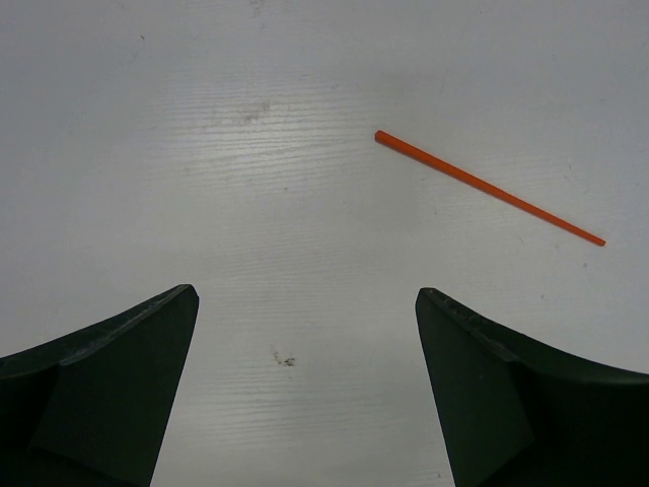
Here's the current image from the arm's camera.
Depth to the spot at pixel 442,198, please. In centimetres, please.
About 29.2 centimeters.
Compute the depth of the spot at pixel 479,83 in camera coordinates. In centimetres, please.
About 29.0 centimeters.
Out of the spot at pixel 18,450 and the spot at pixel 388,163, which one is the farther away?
The spot at pixel 388,163.
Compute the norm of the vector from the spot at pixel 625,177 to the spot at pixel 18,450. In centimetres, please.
About 36.5 centimeters.
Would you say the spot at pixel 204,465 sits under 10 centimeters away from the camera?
No.
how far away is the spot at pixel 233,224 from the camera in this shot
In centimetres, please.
About 29.6 centimeters.
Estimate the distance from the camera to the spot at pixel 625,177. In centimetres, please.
About 28.9 centimeters.
